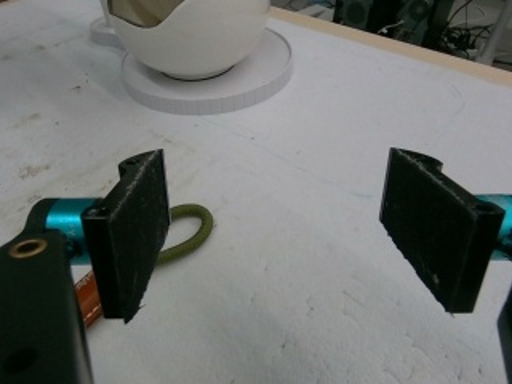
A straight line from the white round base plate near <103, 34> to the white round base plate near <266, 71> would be 20.8 cm long.
